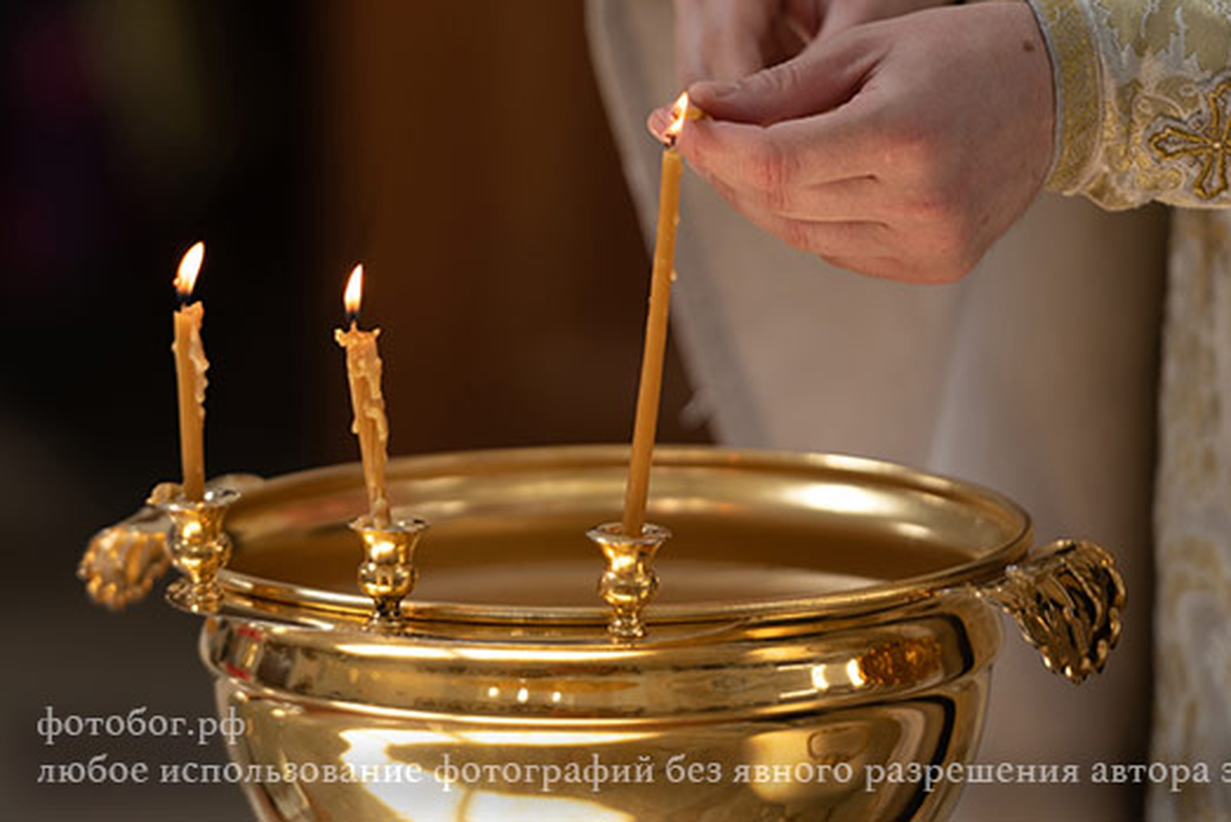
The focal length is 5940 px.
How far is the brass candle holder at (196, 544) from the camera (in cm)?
216.6
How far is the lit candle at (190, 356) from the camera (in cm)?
216.6
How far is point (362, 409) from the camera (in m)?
2.11
